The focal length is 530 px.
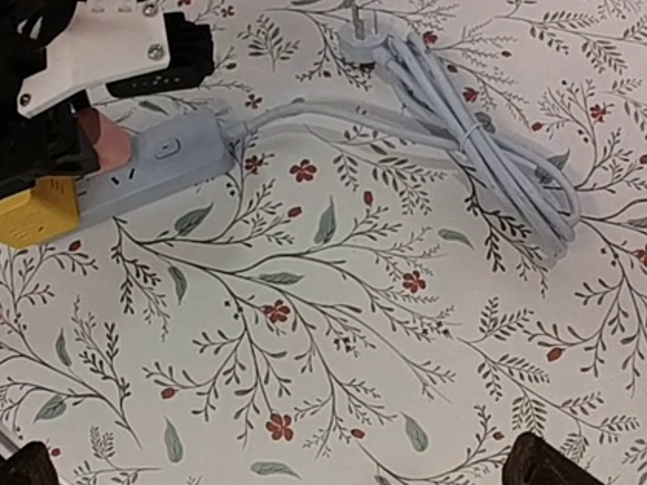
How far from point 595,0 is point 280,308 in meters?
0.342

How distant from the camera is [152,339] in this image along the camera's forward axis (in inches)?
13.41

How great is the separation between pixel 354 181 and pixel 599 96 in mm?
193

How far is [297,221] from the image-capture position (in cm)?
34.7

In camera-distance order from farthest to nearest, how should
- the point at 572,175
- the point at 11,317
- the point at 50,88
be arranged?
the point at 11,317
the point at 572,175
the point at 50,88

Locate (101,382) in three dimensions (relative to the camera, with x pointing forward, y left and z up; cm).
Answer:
(33.8, 15.3, -10.0)

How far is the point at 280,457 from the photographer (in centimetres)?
31.2

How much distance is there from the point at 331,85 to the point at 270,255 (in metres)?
0.130

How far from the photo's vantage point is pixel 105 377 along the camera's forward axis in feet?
1.108

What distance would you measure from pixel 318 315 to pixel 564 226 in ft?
0.538

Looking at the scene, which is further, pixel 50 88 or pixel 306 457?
pixel 306 457

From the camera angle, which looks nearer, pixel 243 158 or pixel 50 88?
pixel 50 88

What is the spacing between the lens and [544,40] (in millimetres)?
355

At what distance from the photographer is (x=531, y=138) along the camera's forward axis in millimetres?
339

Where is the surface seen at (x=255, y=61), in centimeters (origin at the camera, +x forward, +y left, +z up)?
(38.2, 5.1, 13.8)

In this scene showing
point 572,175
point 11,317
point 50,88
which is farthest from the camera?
point 11,317

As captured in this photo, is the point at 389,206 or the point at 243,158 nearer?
the point at 389,206

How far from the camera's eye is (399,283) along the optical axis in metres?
0.329

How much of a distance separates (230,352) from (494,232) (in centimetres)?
18.6

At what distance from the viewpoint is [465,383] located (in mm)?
309

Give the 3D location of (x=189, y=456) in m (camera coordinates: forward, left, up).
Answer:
(0.318, 0.085, -0.141)

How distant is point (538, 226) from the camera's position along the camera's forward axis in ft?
1.003

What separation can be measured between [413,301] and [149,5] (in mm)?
227
